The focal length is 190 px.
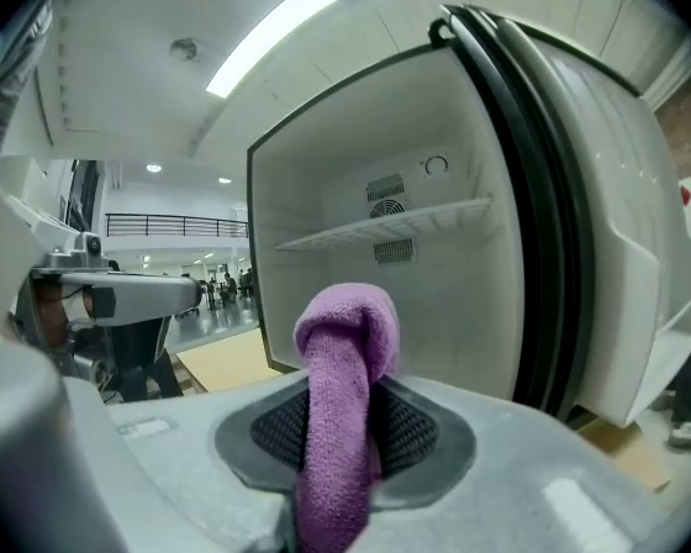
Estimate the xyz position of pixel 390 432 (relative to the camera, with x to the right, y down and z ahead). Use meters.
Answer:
(0.021, 0.075, 0.073)

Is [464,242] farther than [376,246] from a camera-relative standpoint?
No

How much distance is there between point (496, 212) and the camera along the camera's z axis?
6.17 inches

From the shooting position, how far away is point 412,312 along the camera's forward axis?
1.261 feet

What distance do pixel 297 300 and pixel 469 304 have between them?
1.134 feet

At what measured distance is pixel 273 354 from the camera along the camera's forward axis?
33.0cm

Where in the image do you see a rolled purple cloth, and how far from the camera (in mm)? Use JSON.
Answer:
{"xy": [346, 369], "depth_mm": 74}

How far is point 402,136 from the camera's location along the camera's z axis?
29.9 centimetres

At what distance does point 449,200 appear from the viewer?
32.1 centimetres

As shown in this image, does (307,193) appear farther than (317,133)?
Yes

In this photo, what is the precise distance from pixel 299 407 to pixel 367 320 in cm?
5.0

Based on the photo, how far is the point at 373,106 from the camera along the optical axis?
8.92 inches

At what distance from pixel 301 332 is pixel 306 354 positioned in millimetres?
11

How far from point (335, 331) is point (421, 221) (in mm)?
214

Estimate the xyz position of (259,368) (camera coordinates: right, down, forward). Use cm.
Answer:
(-20.1, 21.4, 39.0)

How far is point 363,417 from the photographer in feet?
0.236

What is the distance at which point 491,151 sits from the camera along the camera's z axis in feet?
0.416

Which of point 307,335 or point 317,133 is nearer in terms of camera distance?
point 307,335

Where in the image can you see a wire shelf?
[385, 225]
